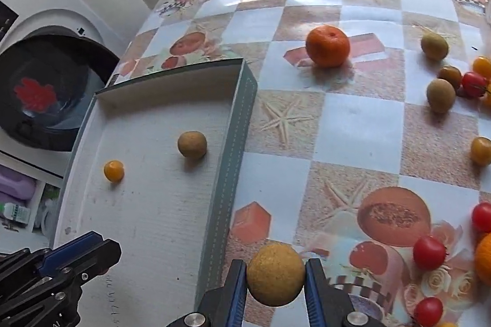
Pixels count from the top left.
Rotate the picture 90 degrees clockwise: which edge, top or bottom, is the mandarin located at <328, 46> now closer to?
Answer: bottom
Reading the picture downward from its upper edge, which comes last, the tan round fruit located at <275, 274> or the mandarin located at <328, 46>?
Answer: the tan round fruit
